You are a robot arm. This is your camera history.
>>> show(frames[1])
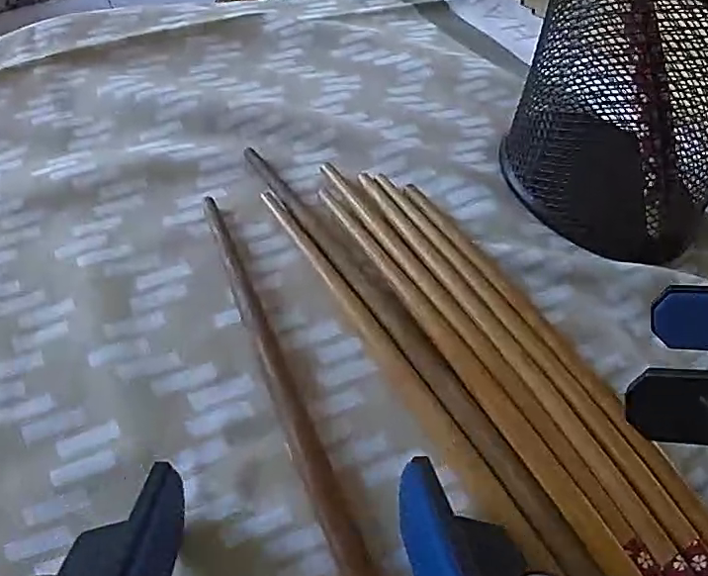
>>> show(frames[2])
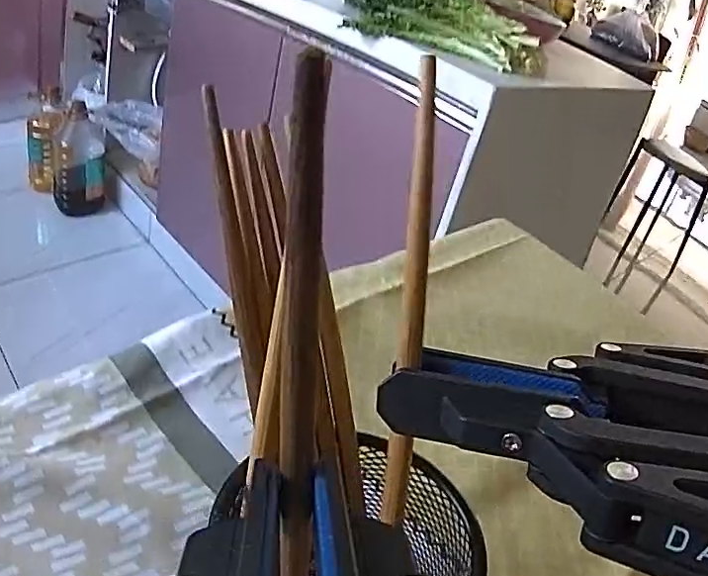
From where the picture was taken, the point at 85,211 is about 1.67 meters away.
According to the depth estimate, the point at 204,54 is 1.18 meters from the camera.
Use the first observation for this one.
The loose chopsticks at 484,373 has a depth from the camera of 0.15 meters.
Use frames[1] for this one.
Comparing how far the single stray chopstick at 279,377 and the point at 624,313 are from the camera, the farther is the point at 624,313.
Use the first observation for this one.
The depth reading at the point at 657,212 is 0.18 meters.
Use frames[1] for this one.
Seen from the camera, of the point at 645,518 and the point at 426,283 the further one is the point at 426,283.
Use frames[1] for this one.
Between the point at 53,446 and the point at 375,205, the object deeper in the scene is the point at 375,205.
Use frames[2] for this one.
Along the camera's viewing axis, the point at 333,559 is 0.09 meters out.
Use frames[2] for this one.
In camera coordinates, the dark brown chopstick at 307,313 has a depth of 0.12 meters.
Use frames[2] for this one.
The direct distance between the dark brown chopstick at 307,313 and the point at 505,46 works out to 0.78 meters.
